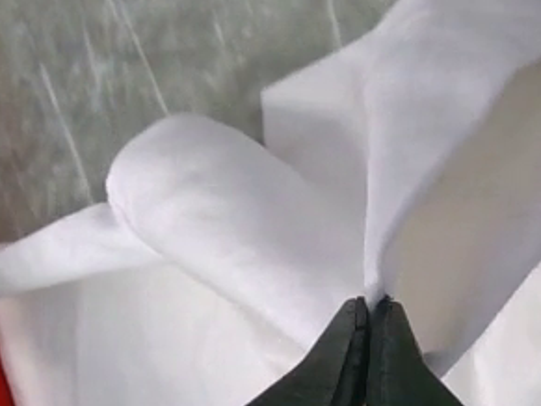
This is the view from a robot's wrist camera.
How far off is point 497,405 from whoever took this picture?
Approximately 27.1 cm.

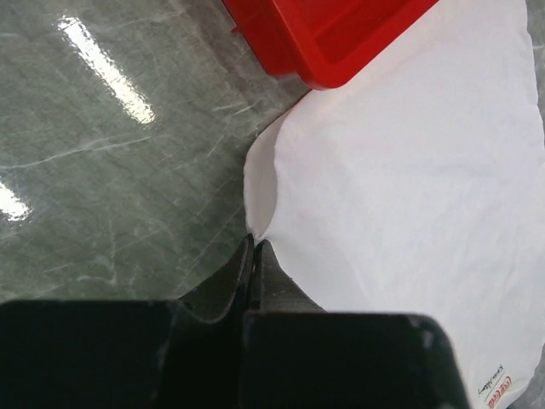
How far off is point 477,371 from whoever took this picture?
Approximately 50.1 cm.

